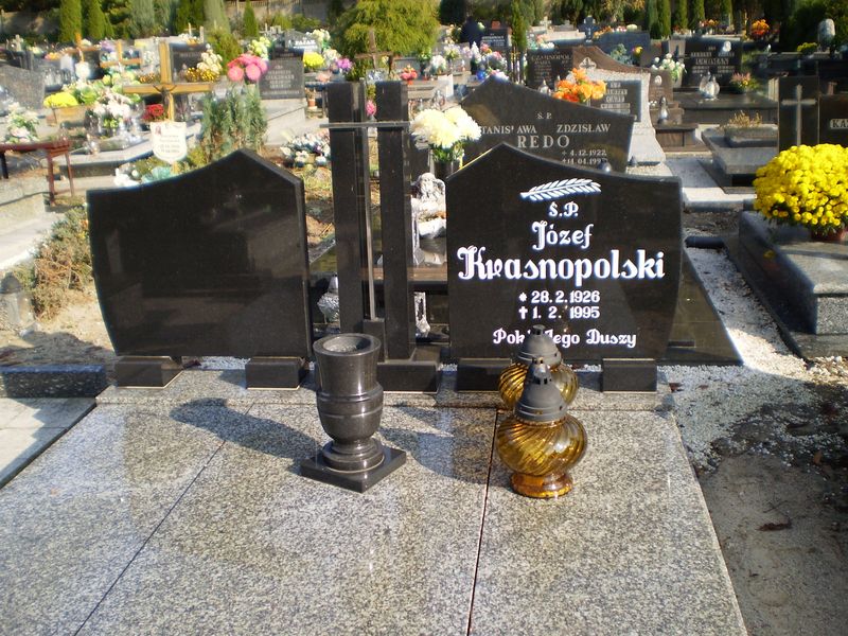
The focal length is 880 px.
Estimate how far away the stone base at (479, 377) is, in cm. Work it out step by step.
Endpoints: (457, 363), (510, 363)
Actual span: about 16.9 cm
Apparent span = 510 - 457 = 53 px
Depth = focal length * actual span / apparent span = 880 * 16.9 / 53 = 280.6 cm
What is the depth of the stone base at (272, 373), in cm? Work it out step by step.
Endpoints: (245, 372), (306, 372)
Actual span: about 19.8 cm
Apparent span = 306 - 245 = 61 px
Depth = focal length * actual span / apparent span = 880 * 19.8 / 61 = 285.6 cm
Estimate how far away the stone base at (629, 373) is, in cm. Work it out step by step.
Endpoints: (600, 375), (657, 375)
Actual span: about 17.8 cm
Apparent span = 657 - 600 = 57 px
Depth = focal length * actual span / apparent span = 880 * 17.8 / 57 = 274.8 cm
